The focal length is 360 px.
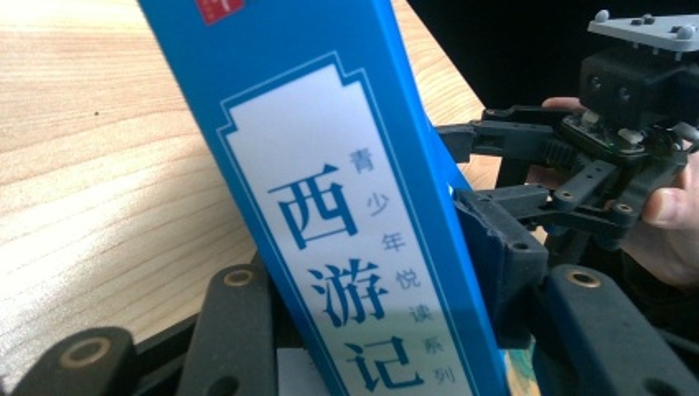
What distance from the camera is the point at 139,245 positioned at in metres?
0.136

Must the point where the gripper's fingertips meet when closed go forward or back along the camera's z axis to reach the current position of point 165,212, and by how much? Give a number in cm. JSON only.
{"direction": "forward", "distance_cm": 3.4}

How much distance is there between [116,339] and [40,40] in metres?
0.155

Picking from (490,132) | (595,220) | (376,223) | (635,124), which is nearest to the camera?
(376,223)

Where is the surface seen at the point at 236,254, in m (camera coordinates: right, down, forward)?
(-0.051, 0.025, 0.158)

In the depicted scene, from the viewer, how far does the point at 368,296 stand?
79 millimetres

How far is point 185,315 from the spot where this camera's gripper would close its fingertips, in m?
0.084

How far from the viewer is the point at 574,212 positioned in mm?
162

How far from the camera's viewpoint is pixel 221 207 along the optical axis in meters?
0.165

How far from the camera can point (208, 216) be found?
6.23 inches

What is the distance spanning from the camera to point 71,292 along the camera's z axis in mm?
116

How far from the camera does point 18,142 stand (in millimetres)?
126

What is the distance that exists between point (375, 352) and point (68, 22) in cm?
19.0

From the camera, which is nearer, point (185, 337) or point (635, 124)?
point (185, 337)

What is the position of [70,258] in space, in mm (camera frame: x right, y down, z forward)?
(-95, 20, 120)

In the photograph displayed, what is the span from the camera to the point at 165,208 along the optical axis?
148 millimetres

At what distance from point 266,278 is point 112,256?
8.9 centimetres

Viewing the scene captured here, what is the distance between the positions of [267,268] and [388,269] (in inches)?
0.99

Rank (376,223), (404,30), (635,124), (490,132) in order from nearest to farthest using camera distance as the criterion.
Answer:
(376,223) < (635,124) < (490,132) < (404,30)

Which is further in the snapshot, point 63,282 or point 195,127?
point 195,127

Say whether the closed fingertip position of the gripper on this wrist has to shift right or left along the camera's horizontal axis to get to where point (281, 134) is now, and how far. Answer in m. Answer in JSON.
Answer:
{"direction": "left", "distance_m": 0.023}

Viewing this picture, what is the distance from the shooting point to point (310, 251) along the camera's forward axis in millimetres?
78

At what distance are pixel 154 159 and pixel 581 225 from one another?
0.631ft

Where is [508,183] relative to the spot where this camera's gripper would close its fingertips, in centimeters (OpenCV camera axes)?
(9.5, -1.7, 12.2)

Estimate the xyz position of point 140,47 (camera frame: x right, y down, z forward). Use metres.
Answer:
(-0.104, -0.075, 0.176)
